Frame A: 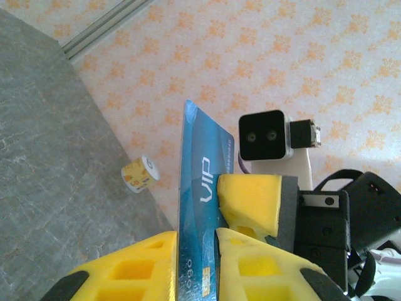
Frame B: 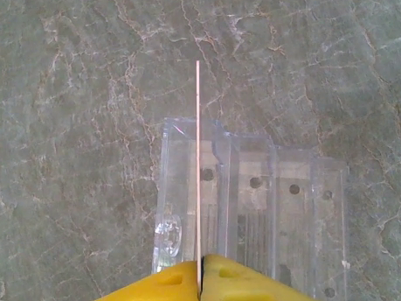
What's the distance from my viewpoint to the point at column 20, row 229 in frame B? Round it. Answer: 25 cm from the camera.
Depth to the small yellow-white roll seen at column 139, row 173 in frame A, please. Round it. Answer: The depth is 58 cm.
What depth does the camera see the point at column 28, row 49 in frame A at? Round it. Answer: The camera is 53 cm from the point at column 28, row 49 in frame A.
